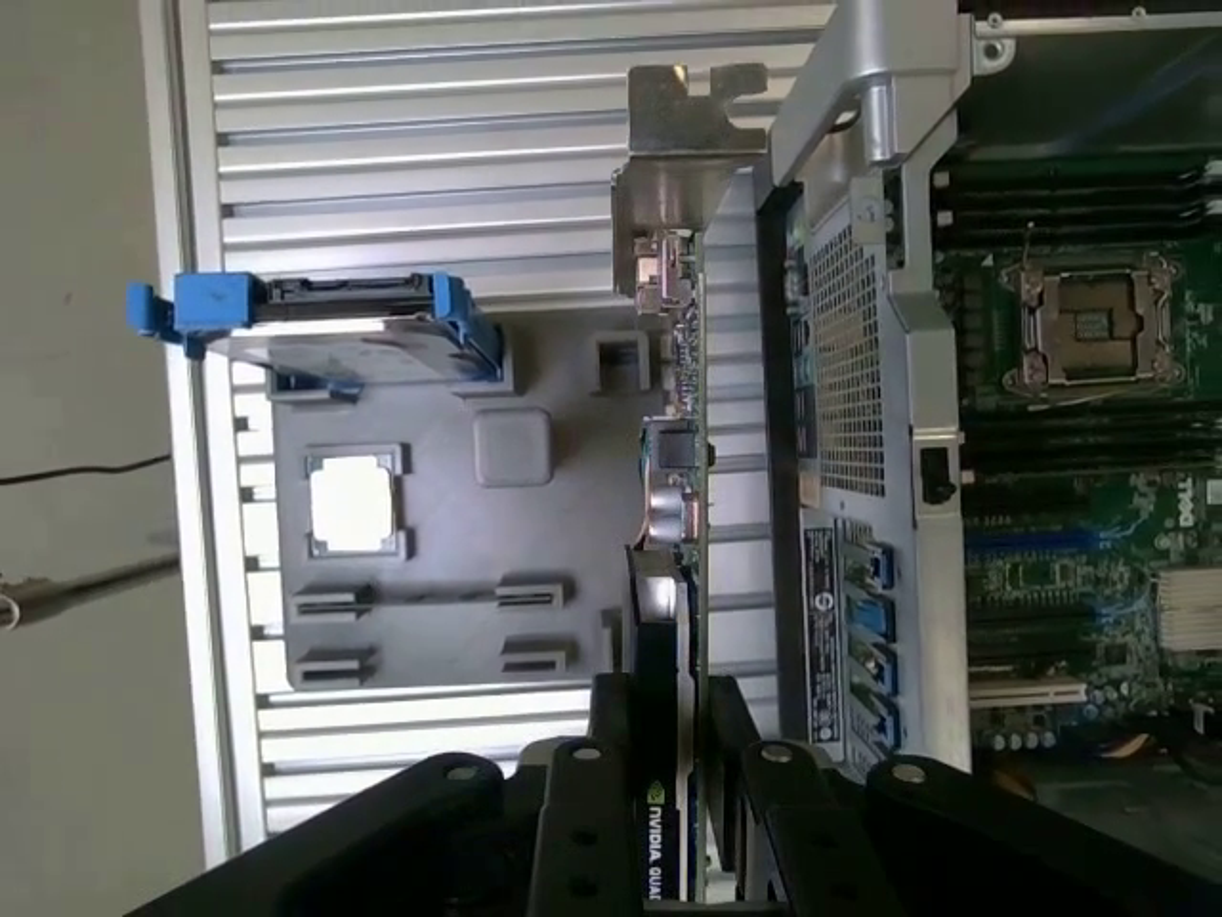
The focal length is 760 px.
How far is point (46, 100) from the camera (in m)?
1.215
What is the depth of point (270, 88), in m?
0.419
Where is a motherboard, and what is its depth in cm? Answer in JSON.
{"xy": [1079, 266], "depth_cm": 40.4}
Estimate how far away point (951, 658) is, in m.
0.260
